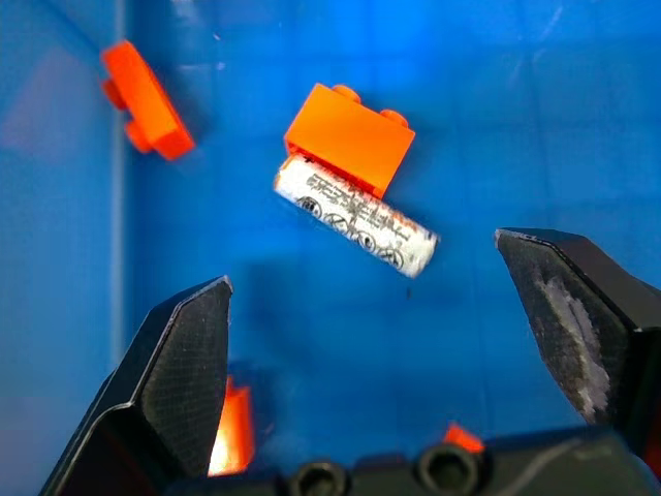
1. how far away is the orange block at column 350, row 141 from the point at column 148, row 58
Measure in inches.
2.7
2. how far away is the point at column 347, row 410 from the point at column 115, row 300
Measure in inches.
2.9
3. how far away is the point at column 437, row 414 from the point at column 114, row 441
Measure in inches.
3.5
4. how far away is the point at column 362, row 192 from the point at column 163, row 117
Measure in inches.
2.3
5. Say the depth of the orange block at column 350, row 141. Measure in inches.
4.4
6. Where along the depth axis is the point at column 347, row 410, counting from the camera? Measure in inches.
4.6
7. What's the camera depth reading for the point at column 148, row 58? Measure in inches.
4.9
